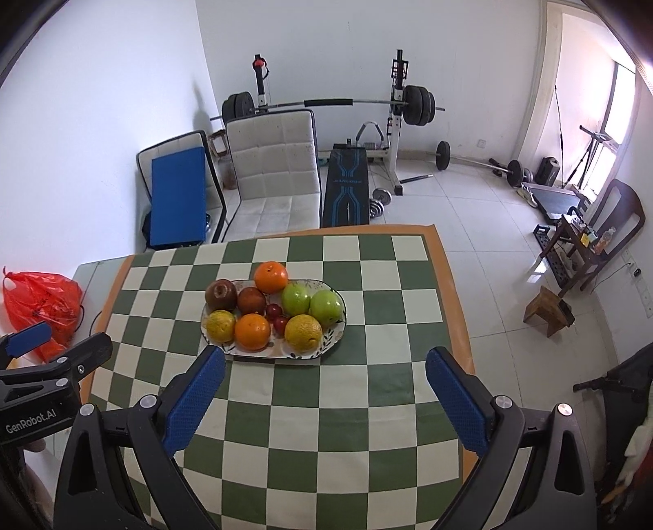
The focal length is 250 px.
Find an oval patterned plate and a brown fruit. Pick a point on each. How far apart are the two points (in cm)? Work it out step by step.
Oval patterned plate: at (277, 348), depth ≈ 42.7 cm
Brown fruit: at (250, 299), depth ≈ 43.6 cm
Gap across the image ≈ 10.1 cm
Depth gap = 43.6 - 42.7 = 0.9 cm
Total distance = √(gap across the image² + depth gap²) = √(10.1² + 0.9²) = 10.1 cm
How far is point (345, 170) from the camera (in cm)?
171.4
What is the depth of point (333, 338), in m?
0.42
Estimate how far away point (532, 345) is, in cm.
106.4
